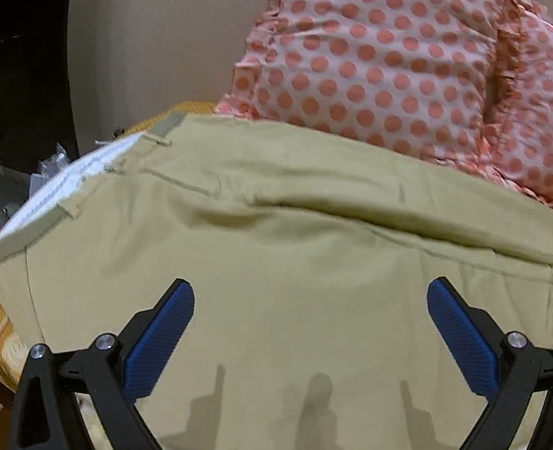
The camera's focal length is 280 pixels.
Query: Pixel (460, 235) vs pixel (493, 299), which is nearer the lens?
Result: pixel (493, 299)
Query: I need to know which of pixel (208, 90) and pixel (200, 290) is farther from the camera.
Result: pixel (208, 90)
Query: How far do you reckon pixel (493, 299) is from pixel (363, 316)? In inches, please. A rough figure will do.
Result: 5 inches
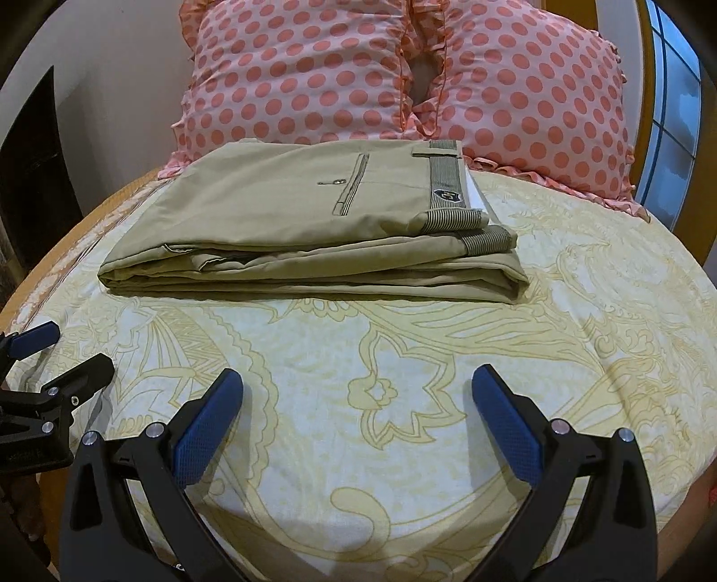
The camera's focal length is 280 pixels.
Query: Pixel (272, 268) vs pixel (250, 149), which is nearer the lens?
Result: pixel (272, 268)
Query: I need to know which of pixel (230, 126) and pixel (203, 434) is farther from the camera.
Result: pixel (230, 126)
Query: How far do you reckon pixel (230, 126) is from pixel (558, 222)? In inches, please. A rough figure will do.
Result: 19 inches
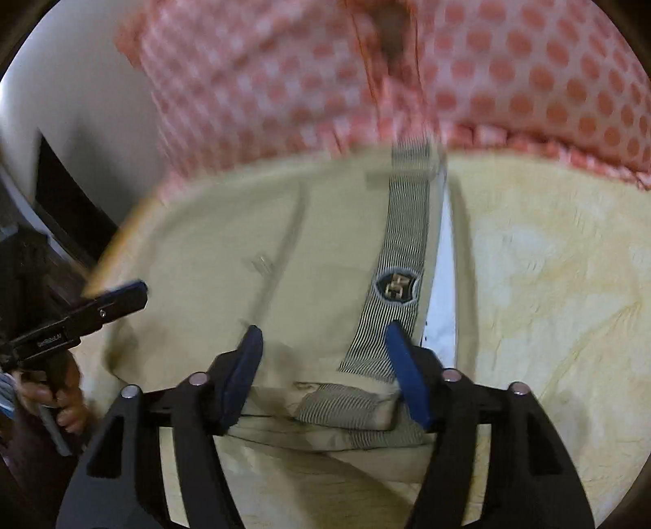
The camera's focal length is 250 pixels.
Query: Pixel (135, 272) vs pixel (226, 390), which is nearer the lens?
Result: pixel (226, 390)
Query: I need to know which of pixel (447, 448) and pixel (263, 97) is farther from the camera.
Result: pixel (263, 97)
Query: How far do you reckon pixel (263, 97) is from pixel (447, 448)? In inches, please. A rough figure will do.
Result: 14 inches
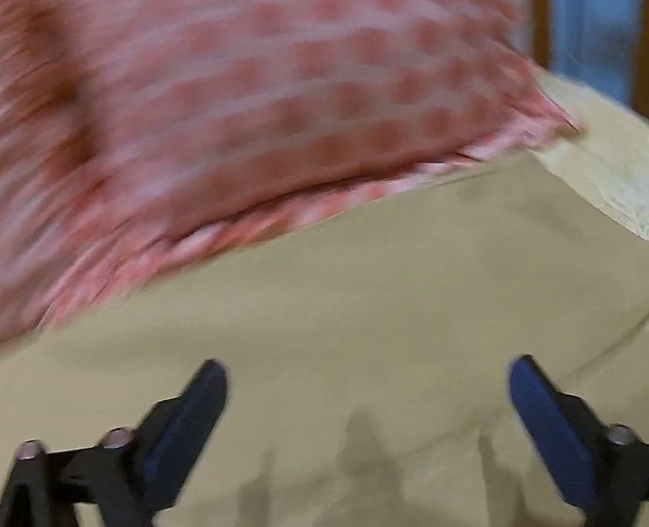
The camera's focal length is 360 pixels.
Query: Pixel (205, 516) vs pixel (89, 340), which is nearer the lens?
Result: pixel (205, 516)
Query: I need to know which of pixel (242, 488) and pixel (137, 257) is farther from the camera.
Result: pixel (137, 257)
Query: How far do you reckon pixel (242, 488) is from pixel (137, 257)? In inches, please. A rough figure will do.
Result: 9 inches
